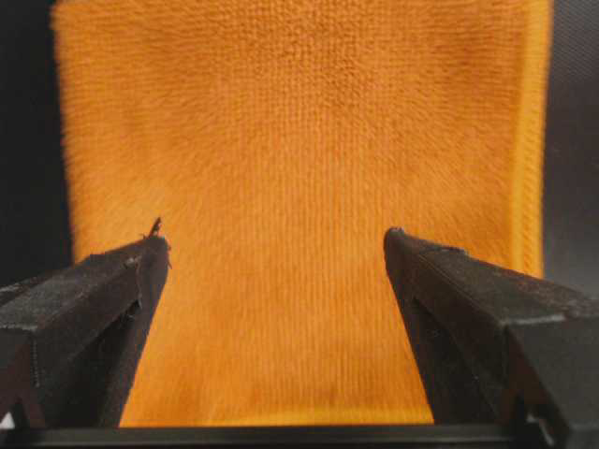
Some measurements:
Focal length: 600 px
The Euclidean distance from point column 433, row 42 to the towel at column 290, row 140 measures 5.3cm.
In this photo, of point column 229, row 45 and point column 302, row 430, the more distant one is point column 229, row 45.
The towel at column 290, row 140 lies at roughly 18.9cm from the camera.
